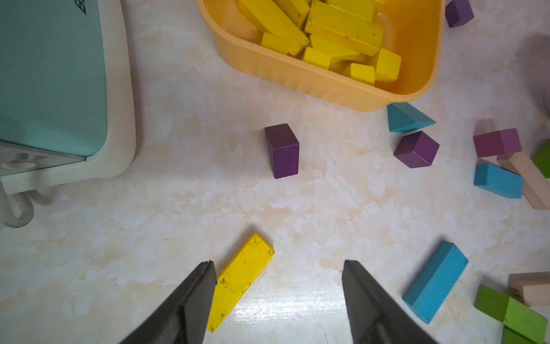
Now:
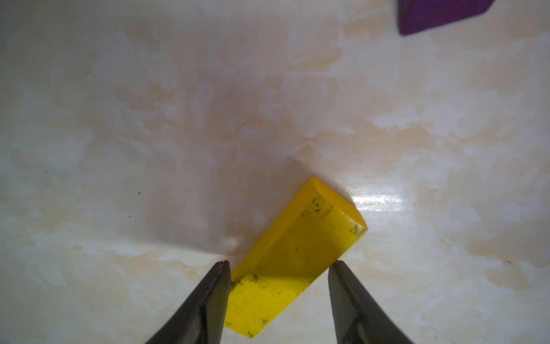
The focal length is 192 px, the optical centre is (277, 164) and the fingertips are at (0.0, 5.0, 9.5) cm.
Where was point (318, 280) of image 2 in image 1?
[253, 283]
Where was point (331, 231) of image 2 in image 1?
[260, 252]
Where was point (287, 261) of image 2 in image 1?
[239, 268]
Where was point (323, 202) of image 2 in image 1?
[257, 238]
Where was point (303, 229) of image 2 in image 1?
[248, 250]
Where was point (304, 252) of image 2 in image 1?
[247, 264]
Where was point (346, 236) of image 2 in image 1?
[266, 255]
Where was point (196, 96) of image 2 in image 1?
[204, 195]
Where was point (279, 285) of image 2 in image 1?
[234, 285]
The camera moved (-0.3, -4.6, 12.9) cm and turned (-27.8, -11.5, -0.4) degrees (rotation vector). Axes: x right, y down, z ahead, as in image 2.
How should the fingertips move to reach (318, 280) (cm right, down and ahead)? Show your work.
In image 1: (253, 283)
Lens distortion: small
With the camera's turn undone = (253, 283) rotated by (27.8, 11.5, 0.4) degrees = (293, 177)
Parallax in y = 177 - 280 = -103 px
Pixels from centre = 177 - 164 = 13 px
Depth = (focal length * move down - pixels from centre * move ahead) / parallax = (192 * (-4.6) - 13 * 12.9) / (-103) = (-883.2 - 167.7) / (-103) = -1050.9 / (-103) = 10.2 cm
Right of the camera ~ 2.2 cm
Down from the camera ~ 5.8 cm
Offset = (right, down, depth) - fingertips = (2.2, 5.8, 10.2) - (0.0, 5.0, 9.5) = (2.2, 0.8, 0.7) cm
Between the fingers? maybe
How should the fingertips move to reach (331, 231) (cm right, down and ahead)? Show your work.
In image 1: (260, 252)
Lens distortion: small, but non-square pixels can throw off triangulation
Depth by eye ~ 8.0 cm
Right of the camera ~ 2.3 cm
Down from the camera ~ 2.6 cm
Offset = (right, down, depth) - fingertips = (2.3, 2.6, 8.0) - (0.0, 5.0, 9.5) = (2.3, -2.4, -1.5) cm
Between the fingers? no
